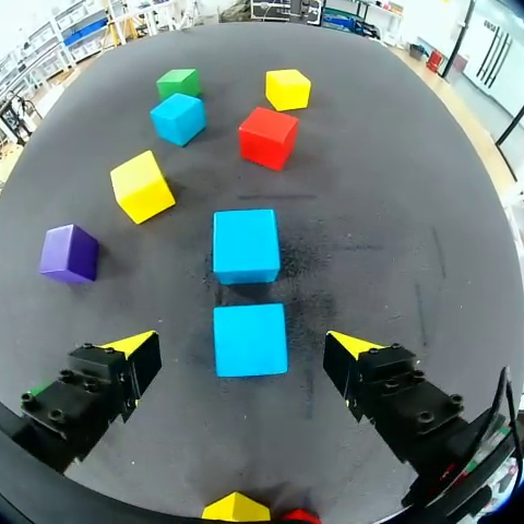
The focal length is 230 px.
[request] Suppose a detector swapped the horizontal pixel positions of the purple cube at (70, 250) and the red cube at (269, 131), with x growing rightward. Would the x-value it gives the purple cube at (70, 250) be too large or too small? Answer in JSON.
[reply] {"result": "too large"}
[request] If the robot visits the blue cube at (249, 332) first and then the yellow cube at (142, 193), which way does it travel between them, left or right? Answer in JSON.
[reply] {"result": "left"}
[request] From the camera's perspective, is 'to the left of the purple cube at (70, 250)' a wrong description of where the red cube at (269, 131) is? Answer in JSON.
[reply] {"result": "yes"}
